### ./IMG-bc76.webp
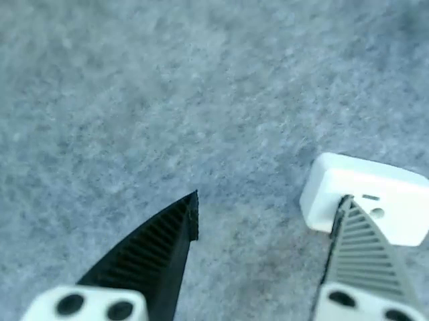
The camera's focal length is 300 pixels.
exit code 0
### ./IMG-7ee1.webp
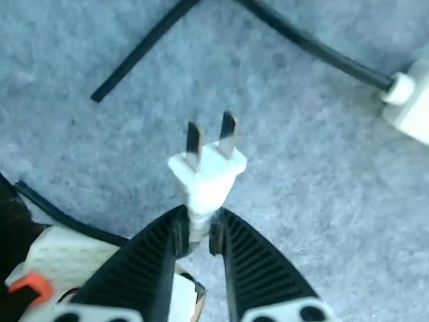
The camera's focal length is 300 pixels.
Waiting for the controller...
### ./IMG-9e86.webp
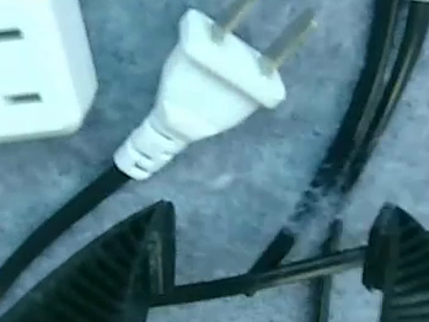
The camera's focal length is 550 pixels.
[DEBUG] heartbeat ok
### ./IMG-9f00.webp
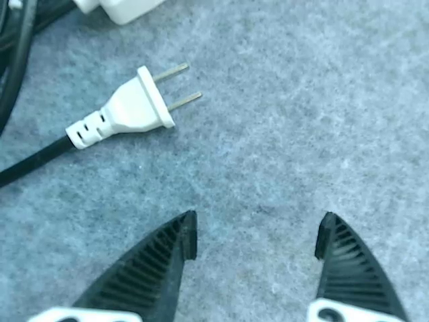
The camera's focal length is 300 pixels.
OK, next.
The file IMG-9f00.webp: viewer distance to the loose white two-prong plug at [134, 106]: 11.3 cm
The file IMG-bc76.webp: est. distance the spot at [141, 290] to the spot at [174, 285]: 1.9 cm
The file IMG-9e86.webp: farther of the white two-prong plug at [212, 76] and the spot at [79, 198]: the spot at [79, 198]
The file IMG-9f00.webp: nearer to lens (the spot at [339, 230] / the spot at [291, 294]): the spot at [339, 230]
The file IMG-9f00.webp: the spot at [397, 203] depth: 13.3 cm
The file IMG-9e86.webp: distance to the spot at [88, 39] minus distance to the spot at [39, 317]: 2.3 cm
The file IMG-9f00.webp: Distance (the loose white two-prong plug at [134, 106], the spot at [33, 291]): 8.2 cm
